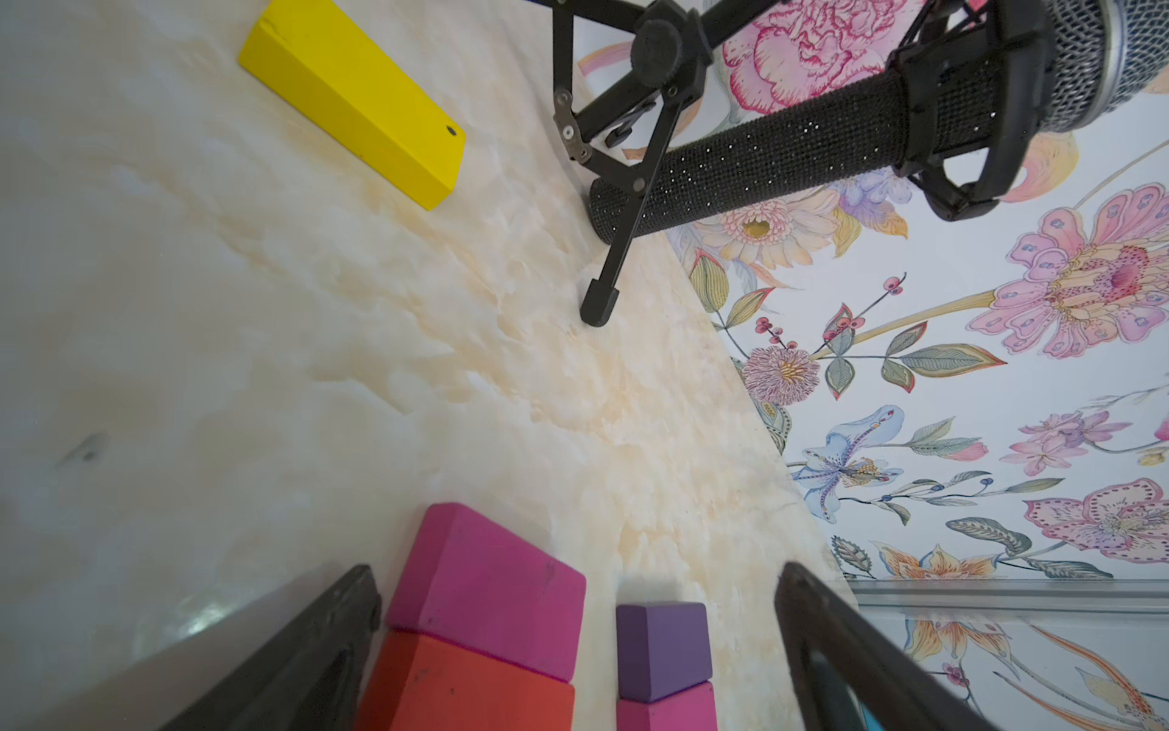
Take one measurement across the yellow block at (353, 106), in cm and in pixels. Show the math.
Real span ≈ 3.0 cm
Edges: (331, 135), (390, 59)
Span in the image = √((390 - 331)² + (135 - 59)²) = 96 px
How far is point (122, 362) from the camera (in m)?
0.077
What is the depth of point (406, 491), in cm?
11.4
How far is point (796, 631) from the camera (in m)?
0.087
